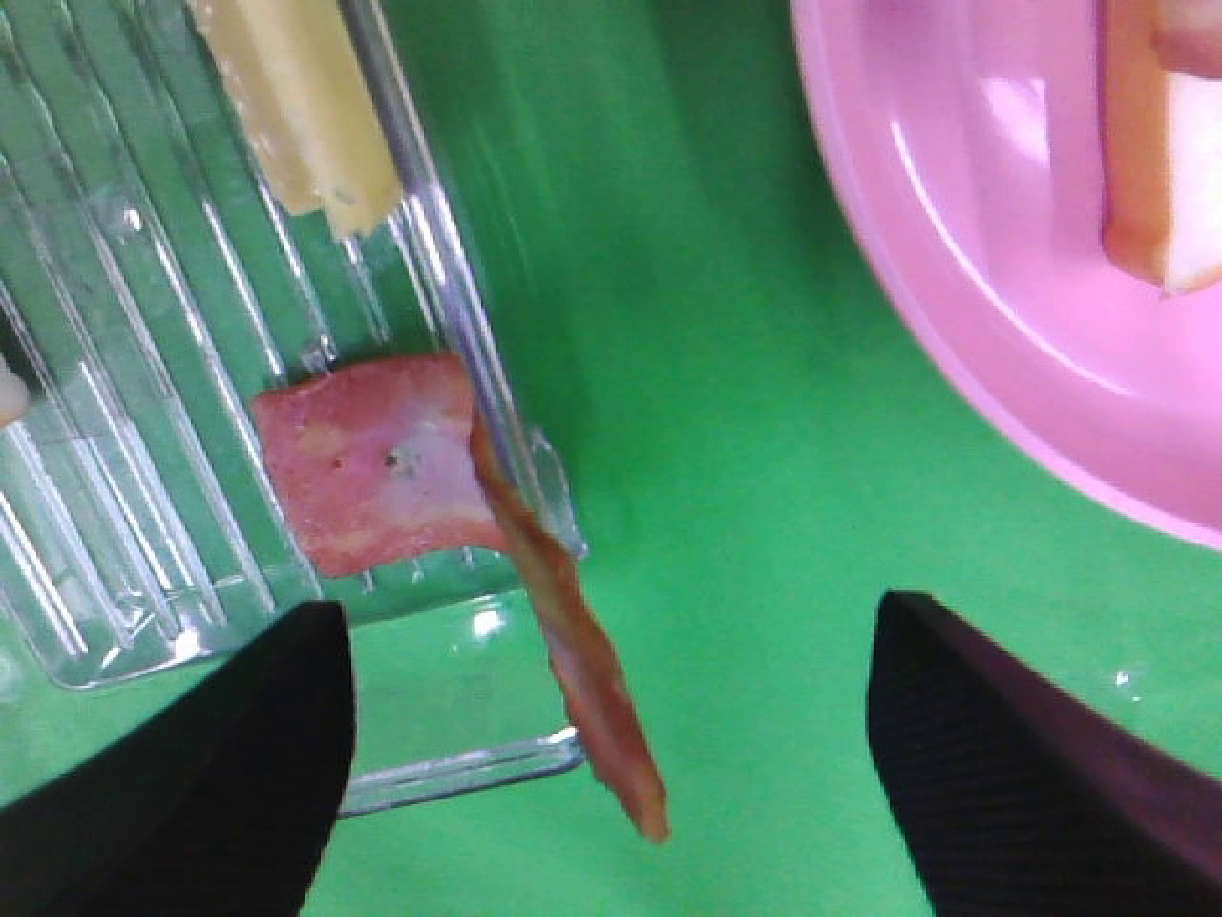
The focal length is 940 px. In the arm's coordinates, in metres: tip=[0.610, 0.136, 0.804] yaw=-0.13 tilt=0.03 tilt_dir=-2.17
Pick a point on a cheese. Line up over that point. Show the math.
Cheese: pixel (281, 52)
Going straight down, the gripper lands at: (606, 664)
Offset right in the image: about -0.035 m
Offset up in the image: about 0.072 m
Image right, in the arm's axes = (cos(yaw), sin(yaw)) = (cos(-0.13), sin(-0.13)) = (0.992, -0.130)
Image up, in the arm's axes = (-sin(yaw), cos(yaw)) = (0.130, 0.992)
Move = offset right * image right + offset up * image up = -0.035 * (0.992, -0.130) + 0.072 * (0.130, 0.992) = (-0.025, 0.076) m
Goal = tip + move = (0.610, 0.136) + (-0.025, 0.076) = (0.585, 0.212) m
Distance to move = sqrt((-0.025)^2 + 0.076^2) = 0.080 m
Lined up to begin with (within 0.02 m)? 0.080 >= 0.02, so no
